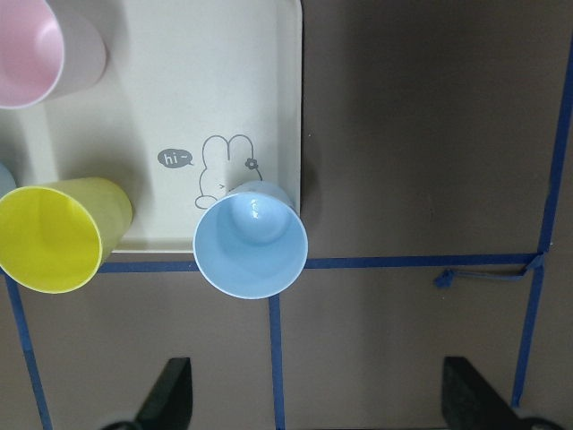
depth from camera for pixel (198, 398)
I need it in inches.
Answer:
Around 16.4 inches.
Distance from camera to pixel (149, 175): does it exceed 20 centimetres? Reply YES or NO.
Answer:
YES.
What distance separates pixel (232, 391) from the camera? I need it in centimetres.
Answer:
Around 41.4 centimetres.
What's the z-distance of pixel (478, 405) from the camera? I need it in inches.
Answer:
Around 4.7 inches.
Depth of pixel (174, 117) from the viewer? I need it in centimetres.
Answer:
Around 33.3 centimetres.
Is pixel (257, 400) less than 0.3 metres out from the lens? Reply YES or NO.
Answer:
NO.
